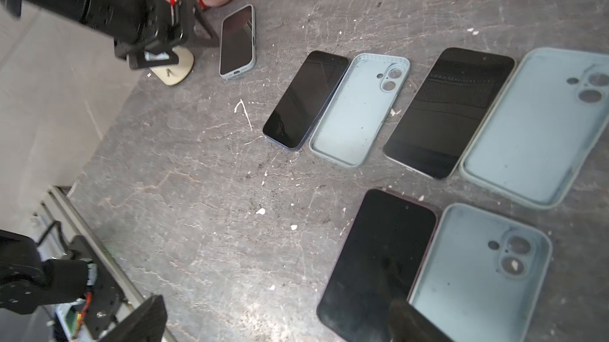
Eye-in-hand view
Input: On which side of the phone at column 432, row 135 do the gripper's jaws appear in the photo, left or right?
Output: left
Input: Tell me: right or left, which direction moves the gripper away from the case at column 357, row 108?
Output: left
